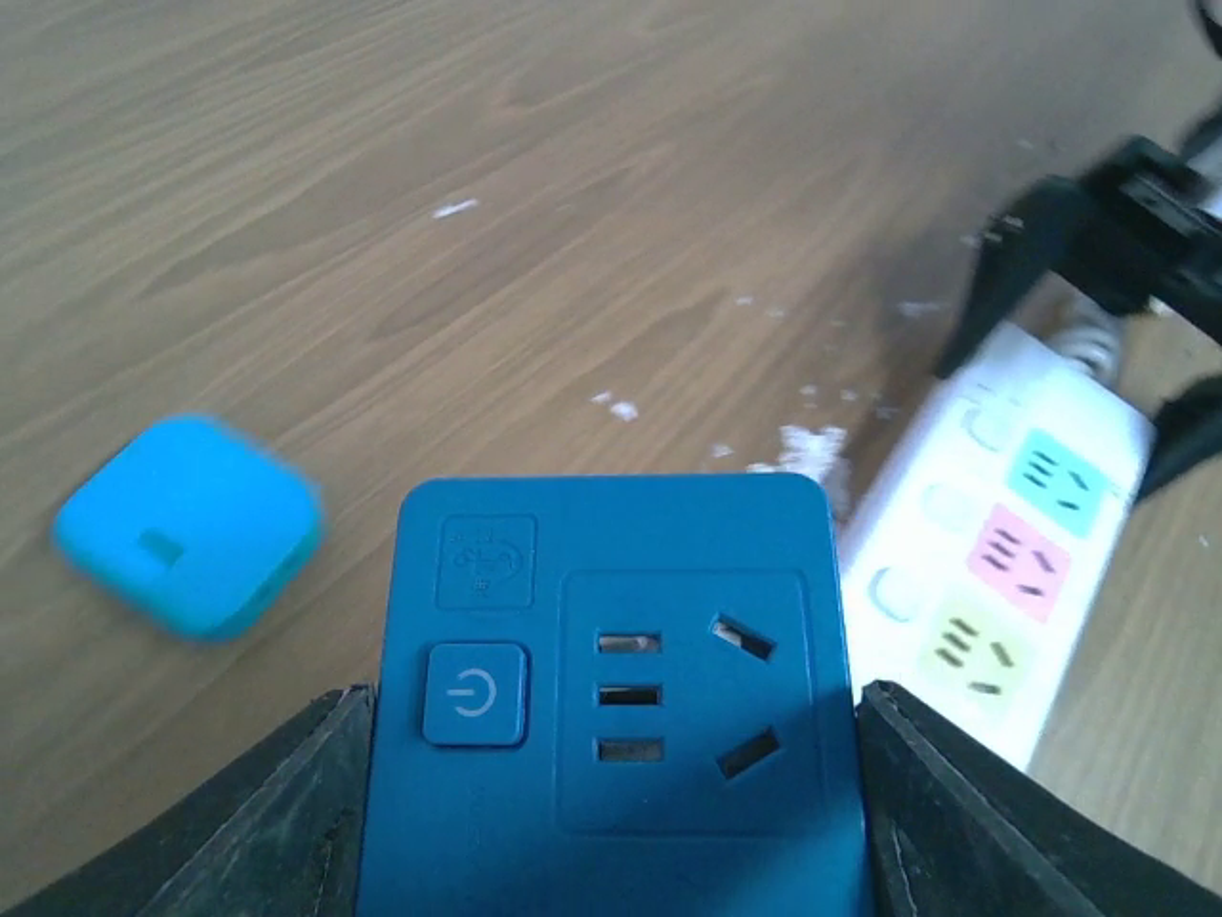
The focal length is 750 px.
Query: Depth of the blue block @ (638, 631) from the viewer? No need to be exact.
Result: 9 cm.
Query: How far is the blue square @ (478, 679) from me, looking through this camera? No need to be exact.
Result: 9 cm.
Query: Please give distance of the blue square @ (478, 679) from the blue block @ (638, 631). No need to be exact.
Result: 2 cm.
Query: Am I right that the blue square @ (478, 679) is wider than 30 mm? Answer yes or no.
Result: No.
